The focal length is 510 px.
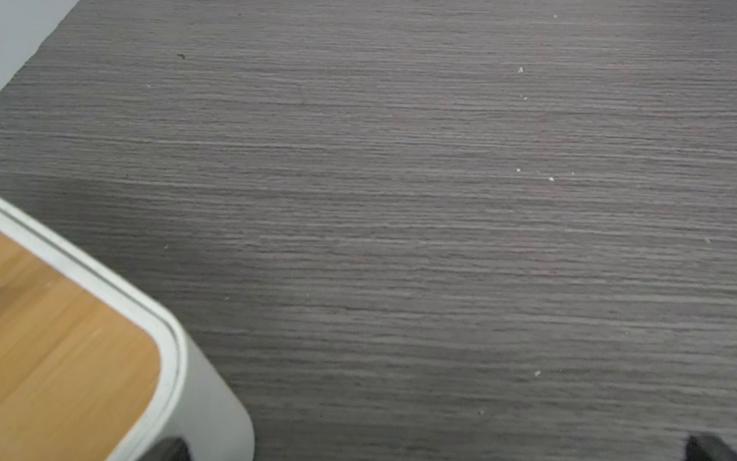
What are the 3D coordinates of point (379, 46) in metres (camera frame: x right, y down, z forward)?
(0.007, -0.100, 0.285)

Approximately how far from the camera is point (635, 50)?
0.262 m

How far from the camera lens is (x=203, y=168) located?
0.798 ft

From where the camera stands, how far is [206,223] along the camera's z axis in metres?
0.224

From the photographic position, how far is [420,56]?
27.7 cm

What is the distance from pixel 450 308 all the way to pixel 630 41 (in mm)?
193

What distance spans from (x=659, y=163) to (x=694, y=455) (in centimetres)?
16.5

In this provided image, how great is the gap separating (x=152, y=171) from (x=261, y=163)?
0.050 meters

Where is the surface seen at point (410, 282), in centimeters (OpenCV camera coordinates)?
(1.8, 1.8, 19.7)

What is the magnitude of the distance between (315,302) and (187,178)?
9.0cm

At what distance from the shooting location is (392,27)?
29.6cm

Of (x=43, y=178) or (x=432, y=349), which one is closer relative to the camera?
(x=432, y=349)

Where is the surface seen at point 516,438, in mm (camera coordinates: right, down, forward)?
(48, 61, 162)

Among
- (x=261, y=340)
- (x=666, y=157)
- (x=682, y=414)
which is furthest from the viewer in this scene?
(x=666, y=157)

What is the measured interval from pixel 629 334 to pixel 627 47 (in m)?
0.170

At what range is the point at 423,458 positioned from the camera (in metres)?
0.163

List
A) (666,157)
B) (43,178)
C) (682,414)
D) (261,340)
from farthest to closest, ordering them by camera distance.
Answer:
(43,178) → (666,157) → (261,340) → (682,414)

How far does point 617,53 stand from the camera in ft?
0.862

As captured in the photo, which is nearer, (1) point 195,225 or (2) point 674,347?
(2) point 674,347

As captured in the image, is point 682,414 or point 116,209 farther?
point 116,209

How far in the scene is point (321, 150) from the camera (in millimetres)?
242

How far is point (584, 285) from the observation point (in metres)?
0.187

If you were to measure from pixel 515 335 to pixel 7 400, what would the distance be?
0.142 m
